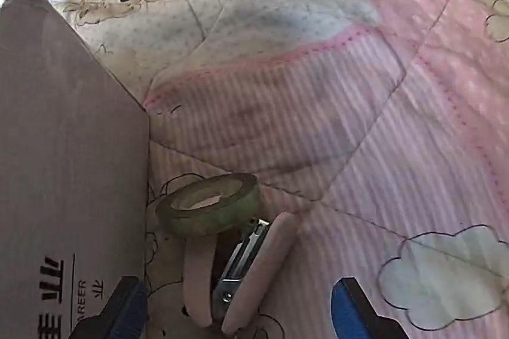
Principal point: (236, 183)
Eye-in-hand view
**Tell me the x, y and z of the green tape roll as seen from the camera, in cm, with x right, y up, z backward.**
-1.1, -0.8, -15.9

